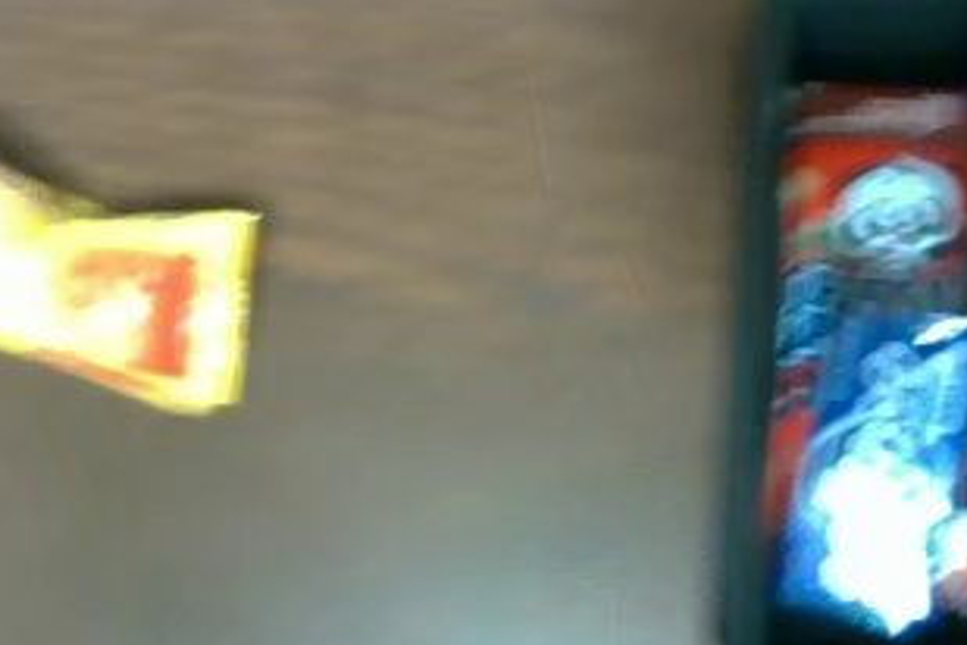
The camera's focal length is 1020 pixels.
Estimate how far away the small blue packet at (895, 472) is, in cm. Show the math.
Real size ~ 8.1 cm
Opposite edges: (881, 634), (910, 316)
Size in the image = sqrt((910 - 881)**2 + (634 - 316)**2) = 319 px
Distance from the camera = focal length * real size / size in the image = 1020 * 8.1 / 319 = 25.9 cm
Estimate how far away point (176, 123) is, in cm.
36.0
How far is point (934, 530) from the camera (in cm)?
25.7
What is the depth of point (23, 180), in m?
0.347
